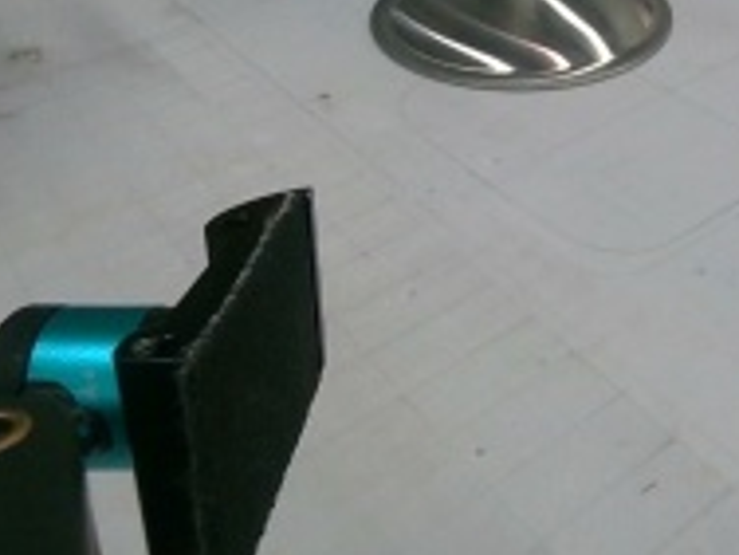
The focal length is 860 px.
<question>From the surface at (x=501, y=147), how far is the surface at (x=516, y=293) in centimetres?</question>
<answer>about 8.2 cm</answer>
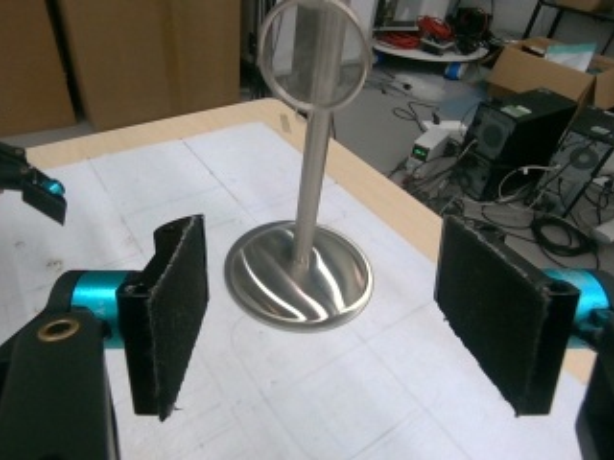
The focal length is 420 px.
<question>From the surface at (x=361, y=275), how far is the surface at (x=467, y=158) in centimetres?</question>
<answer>about 143.6 cm</answer>
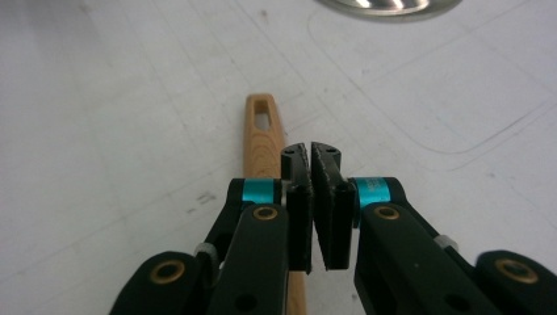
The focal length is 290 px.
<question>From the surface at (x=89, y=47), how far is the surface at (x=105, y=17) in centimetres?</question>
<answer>about 3.2 cm</answer>
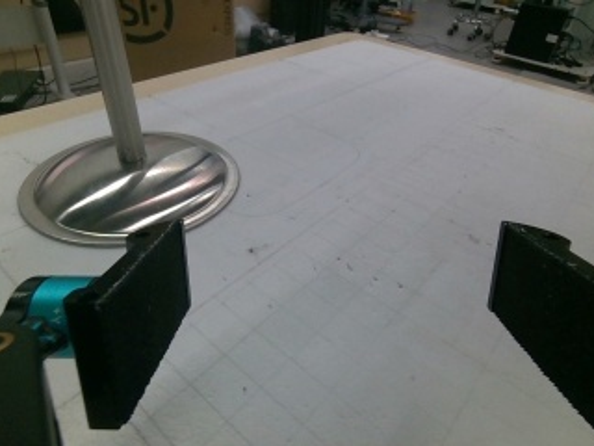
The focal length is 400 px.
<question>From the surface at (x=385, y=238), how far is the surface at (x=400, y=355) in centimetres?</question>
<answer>about 9.1 cm</answer>
